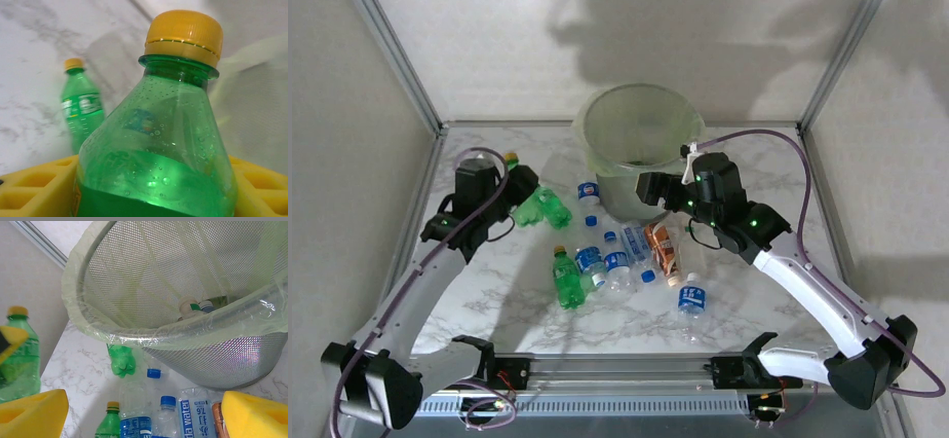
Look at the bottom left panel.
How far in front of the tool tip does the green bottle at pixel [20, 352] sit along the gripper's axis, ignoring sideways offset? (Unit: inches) 6.0 inches
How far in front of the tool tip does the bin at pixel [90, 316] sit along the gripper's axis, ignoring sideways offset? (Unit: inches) 3.5 inches
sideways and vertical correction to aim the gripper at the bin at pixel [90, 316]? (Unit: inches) 2.1 inches to the left, then 0.6 inches up
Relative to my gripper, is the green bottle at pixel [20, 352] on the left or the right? left
